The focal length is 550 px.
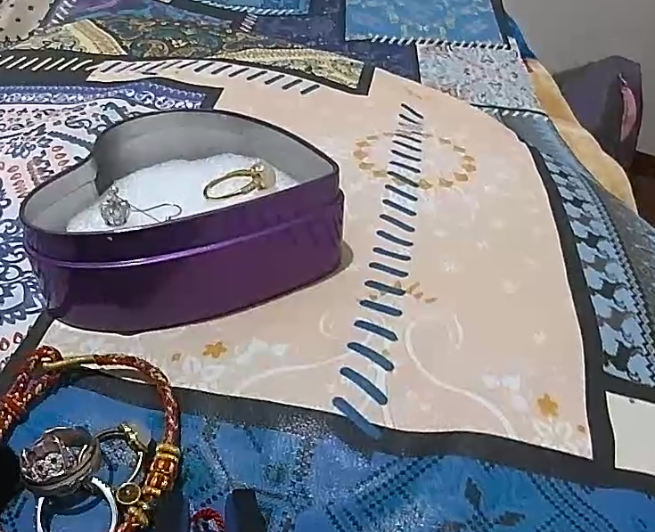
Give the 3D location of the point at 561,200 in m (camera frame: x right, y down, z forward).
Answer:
(0.103, -0.032, 0.225)

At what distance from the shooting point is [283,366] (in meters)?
0.143

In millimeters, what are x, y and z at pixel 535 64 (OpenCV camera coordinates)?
(258, -247, 603)

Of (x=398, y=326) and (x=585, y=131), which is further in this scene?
(x=585, y=131)

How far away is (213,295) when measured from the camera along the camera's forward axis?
0.157 m

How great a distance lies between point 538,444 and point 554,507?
0.018 metres

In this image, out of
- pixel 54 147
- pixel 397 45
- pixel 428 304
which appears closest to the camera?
pixel 428 304

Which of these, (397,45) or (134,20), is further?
(397,45)

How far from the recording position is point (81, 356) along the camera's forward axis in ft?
0.486

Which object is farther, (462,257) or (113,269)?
(462,257)

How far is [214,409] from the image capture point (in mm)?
132

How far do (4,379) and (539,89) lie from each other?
1.919ft

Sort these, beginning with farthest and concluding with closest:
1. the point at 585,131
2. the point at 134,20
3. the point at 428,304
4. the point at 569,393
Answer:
1. the point at 585,131
2. the point at 134,20
3. the point at 428,304
4. the point at 569,393

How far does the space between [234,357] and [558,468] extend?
3.53 inches

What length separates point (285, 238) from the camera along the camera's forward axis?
0.531 ft

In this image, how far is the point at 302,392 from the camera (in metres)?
0.136

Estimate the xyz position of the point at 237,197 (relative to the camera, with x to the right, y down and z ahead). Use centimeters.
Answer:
(-2.9, -2.3, 18.2)

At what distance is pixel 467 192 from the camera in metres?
0.220

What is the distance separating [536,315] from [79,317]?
14.0cm

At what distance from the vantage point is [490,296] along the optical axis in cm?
16.9

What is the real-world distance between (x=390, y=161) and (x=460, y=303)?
3.63 inches

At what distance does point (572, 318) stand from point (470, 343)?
4.0cm

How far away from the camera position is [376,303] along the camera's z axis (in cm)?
16.5
